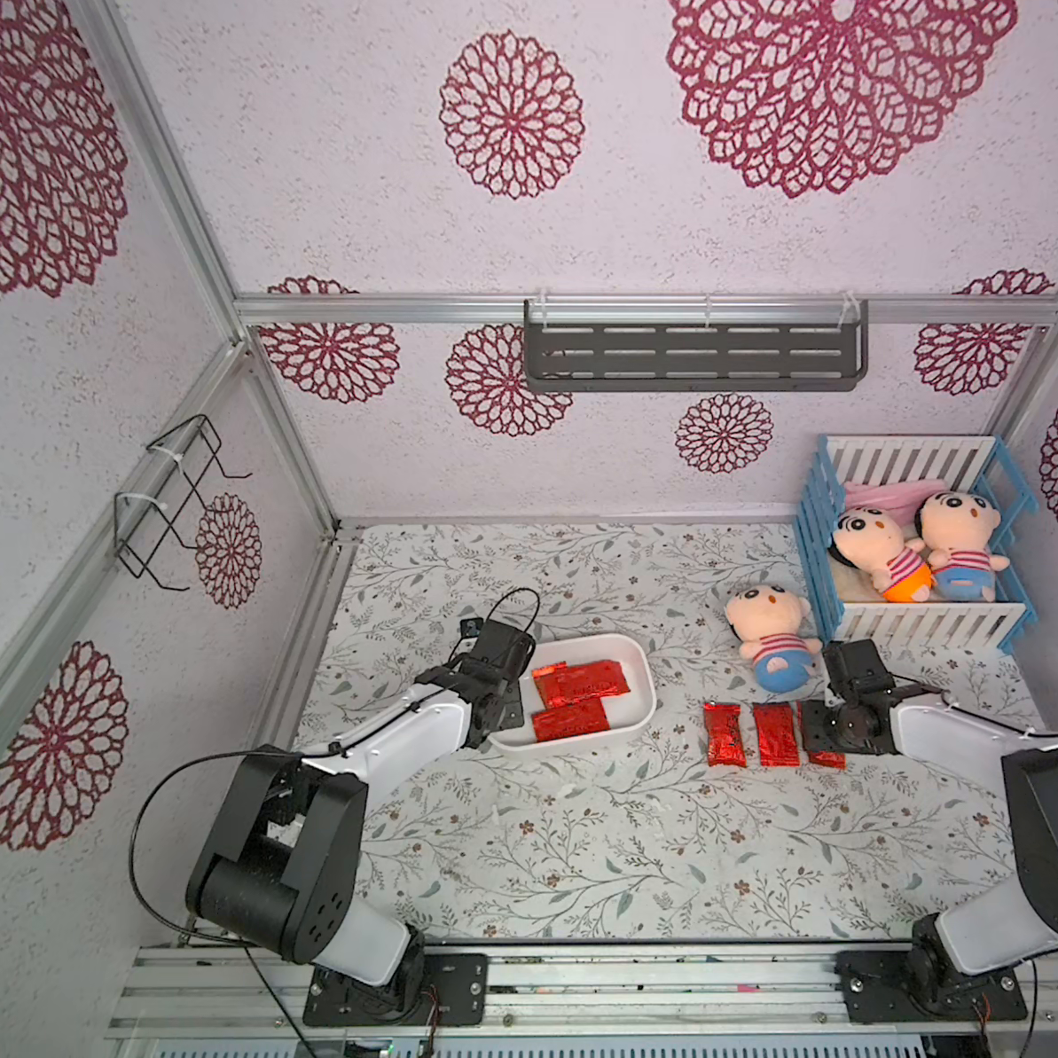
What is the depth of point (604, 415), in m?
1.12
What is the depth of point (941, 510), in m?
1.02
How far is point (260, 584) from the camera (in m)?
1.06
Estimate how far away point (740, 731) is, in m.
0.96
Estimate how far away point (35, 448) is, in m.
0.64
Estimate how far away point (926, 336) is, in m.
1.02
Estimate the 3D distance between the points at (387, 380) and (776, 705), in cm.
79.4
